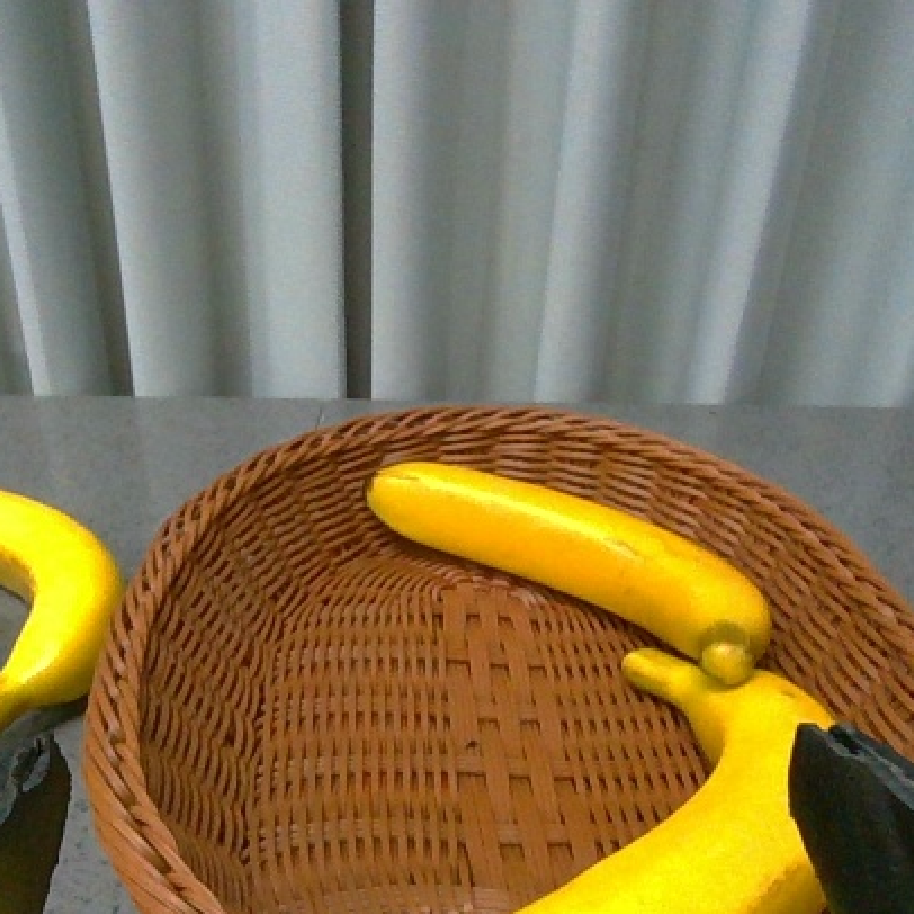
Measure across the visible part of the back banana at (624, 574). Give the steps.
True size ≈ 17.2 cm
Edges: (392, 466), (768, 641)
Apparent size = sqrt((768 - 392)^2 + (641 - 466)^2) = 415 px
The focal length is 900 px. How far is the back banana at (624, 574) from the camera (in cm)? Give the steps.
Depth = focal length * true size / apparent size = 900 * 17.2 / 415 = 37.3 cm
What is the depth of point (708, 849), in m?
0.222
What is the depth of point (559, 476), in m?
0.418
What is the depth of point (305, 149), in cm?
54.5
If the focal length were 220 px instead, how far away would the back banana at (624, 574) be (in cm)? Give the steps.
Depth = focal length * true size / apparent size = 220 * 17.2 / 415 = 9.1 cm
